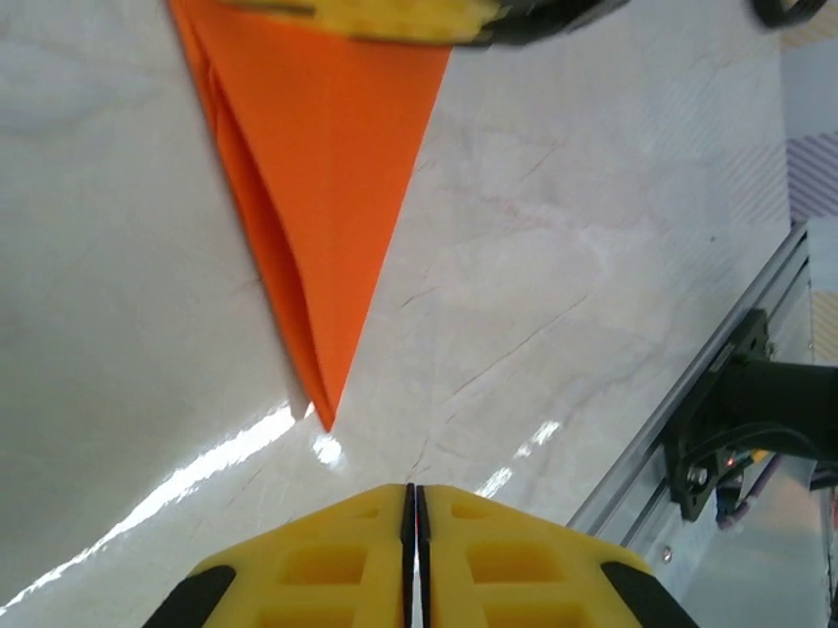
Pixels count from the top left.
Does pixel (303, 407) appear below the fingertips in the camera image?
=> No.
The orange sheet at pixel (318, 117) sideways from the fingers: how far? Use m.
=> Left by 0.026 metres.
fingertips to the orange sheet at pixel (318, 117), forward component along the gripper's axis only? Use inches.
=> 3.1 inches.
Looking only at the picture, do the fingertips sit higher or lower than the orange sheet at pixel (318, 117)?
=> Lower.
